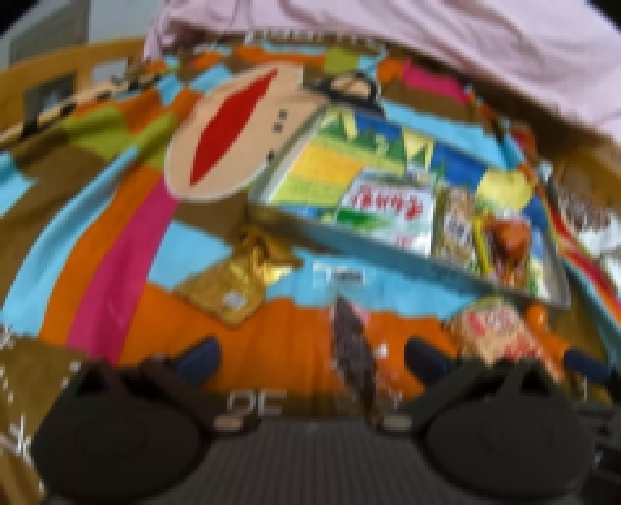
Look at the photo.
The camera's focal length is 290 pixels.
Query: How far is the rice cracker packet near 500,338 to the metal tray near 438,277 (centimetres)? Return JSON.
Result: {"result_cm": 8.1}
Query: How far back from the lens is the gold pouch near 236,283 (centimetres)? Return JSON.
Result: {"result_cm": 20.9}
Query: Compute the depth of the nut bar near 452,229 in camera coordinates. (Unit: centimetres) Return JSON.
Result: {"result_cm": 26.1}
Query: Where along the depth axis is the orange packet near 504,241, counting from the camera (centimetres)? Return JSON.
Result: {"result_cm": 26.2}
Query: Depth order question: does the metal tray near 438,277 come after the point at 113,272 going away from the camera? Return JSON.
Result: {"result": true}
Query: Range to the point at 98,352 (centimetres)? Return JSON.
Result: {"result_cm": 12.8}
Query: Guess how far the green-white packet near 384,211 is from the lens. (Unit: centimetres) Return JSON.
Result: {"result_cm": 27.7}
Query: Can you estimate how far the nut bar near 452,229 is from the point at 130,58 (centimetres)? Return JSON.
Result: {"result_cm": 78.9}
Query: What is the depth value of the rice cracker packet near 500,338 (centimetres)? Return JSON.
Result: {"result_cm": 19.1}
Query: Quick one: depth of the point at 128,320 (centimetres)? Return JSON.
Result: {"result_cm": 15.8}
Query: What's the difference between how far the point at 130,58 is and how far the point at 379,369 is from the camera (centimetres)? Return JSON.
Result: {"result_cm": 27.7}
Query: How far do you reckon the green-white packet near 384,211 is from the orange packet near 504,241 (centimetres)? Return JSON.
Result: {"result_cm": 14.2}
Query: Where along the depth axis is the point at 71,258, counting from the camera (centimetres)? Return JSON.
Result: {"result_cm": 16.5}
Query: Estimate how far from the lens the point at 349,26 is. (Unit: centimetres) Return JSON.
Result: {"result_cm": 44.7}
